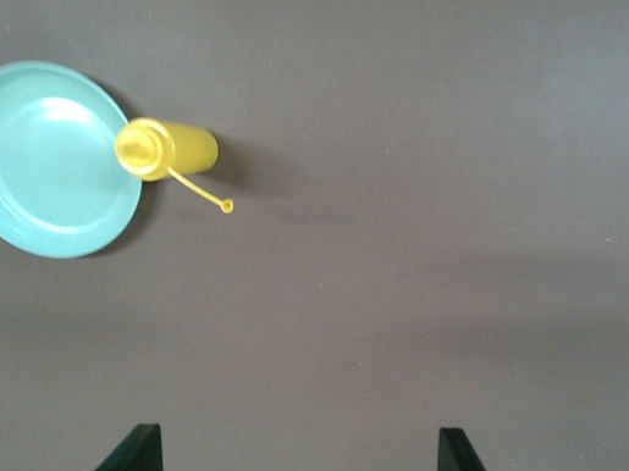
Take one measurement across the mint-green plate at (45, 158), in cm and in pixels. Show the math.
Real span: about 20.2 cm
Opposite edges: (22, 62), (66, 257)
Span in pixels = sqrt((66 - 22)^2 + (257 - 62)^2) = 200 px
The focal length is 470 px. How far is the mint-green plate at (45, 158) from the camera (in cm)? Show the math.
Distance = focal length * real span / span in pixels = 470 * 20.2 / 200 = 47.5 cm
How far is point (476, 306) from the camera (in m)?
0.55
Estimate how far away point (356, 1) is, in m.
0.47
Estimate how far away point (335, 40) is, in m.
0.48
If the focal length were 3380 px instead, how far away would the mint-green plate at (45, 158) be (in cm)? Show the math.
Distance = focal length * real span / span in pixels = 3380 * 20.2 / 200 = 341.4 cm
